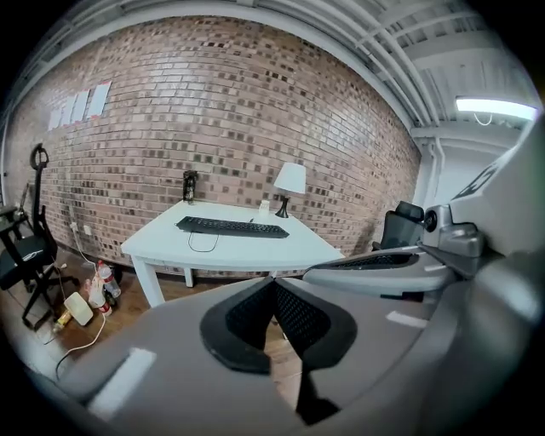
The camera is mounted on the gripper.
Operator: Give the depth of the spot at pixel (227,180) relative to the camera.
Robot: 829 millimeters
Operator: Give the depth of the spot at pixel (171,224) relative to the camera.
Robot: 434 millimeters
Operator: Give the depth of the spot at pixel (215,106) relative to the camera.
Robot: 643 millimeters
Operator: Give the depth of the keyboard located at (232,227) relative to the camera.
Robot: 502 millimeters
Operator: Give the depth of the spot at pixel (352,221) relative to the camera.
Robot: 1323 millimeters
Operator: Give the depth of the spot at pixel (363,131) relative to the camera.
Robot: 1001 millimeters
